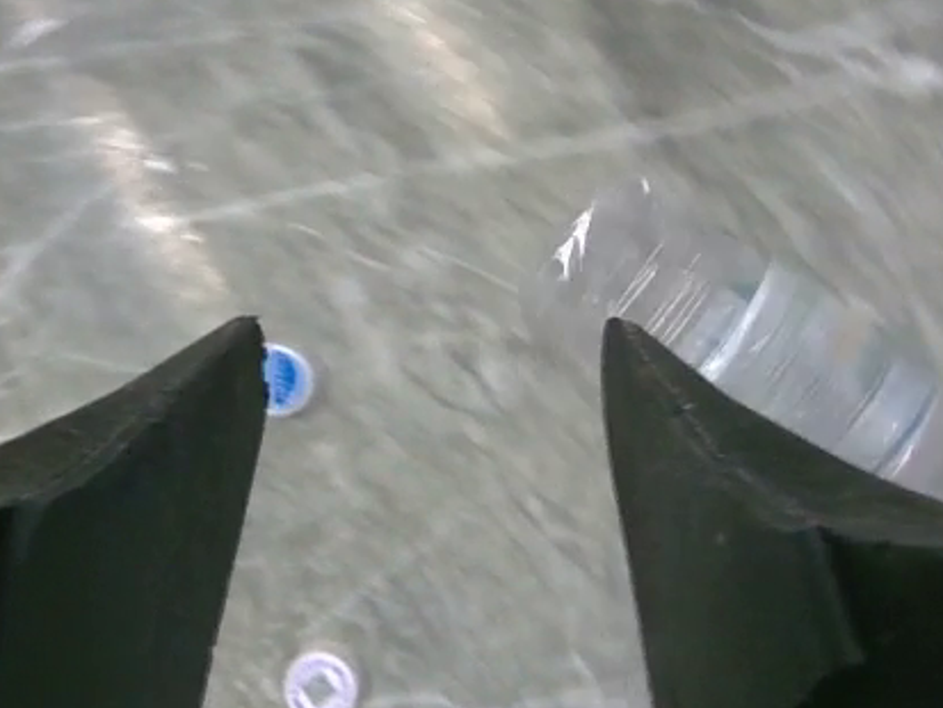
Operator: The labelled bottle near 788,348: still ahead of the fingertips after they advance 9 centimeters in the direction they face? True or false?
Robot: True.
Operator: Left or right: which way must the jaws travel to line up with the labelled bottle near 788,348? Tell me briefly.
Robot: From what I can see, right.
